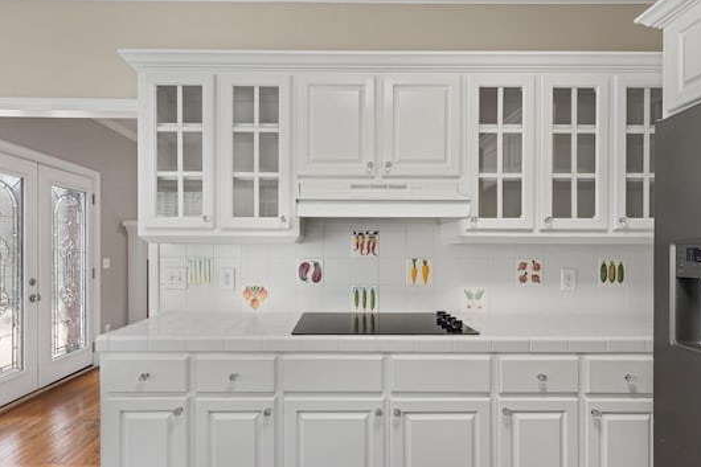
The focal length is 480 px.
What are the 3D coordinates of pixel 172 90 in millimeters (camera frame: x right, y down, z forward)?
(-826, -660, 2232)

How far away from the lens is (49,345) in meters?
4.07

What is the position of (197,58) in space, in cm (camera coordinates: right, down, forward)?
(-69, -79, 219)

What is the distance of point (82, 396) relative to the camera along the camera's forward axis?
3.91m

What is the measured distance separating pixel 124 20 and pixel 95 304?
10.5 feet

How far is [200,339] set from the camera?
1.85m

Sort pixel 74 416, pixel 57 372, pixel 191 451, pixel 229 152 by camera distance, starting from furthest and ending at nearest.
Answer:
pixel 57 372 > pixel 74 416 > pixel 229 152 > pixel 191 451

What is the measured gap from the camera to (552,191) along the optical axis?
2.26m

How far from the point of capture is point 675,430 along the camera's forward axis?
1.31 metres

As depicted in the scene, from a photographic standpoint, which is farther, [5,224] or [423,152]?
[5,224]

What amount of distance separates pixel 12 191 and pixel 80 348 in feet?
5.62

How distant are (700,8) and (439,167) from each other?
3.55ft

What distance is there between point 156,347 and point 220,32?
5.46ft

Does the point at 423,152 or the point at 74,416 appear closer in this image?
the point at 423,152

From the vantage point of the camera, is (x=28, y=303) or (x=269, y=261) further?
(x=28, y=303)

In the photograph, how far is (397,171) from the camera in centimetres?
223

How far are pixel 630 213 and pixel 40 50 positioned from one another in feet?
10.0

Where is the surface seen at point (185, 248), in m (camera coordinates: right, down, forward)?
(-0.87, 0.08, 2.52)

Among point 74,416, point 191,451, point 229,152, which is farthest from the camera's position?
point 74,416

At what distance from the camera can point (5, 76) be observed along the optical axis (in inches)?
98.0

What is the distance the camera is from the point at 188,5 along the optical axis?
2.55 m

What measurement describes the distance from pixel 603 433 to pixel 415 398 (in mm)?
742

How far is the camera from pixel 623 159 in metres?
2.26
